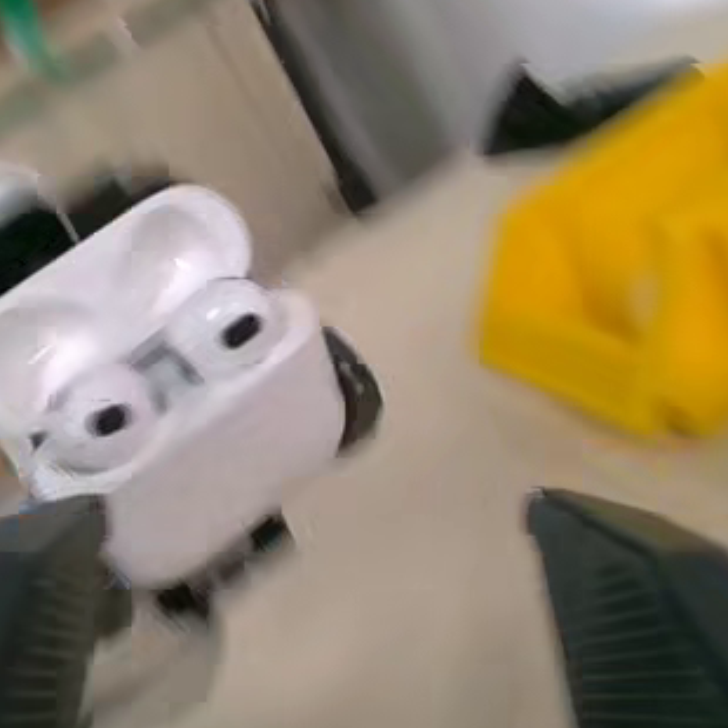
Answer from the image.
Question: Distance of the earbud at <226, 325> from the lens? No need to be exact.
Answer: The depth is 17 cm.

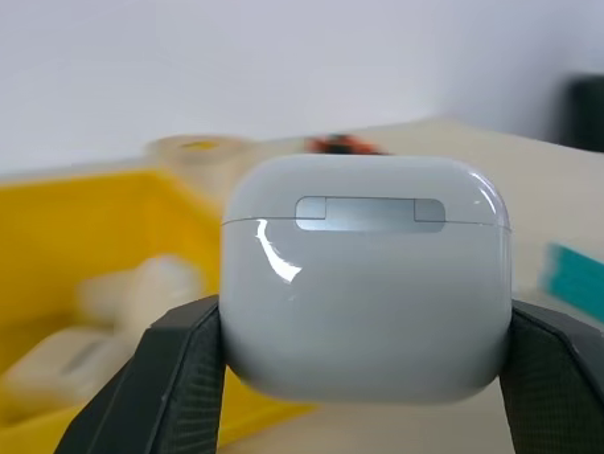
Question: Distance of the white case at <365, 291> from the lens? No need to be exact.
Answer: The depth is 9 cm.

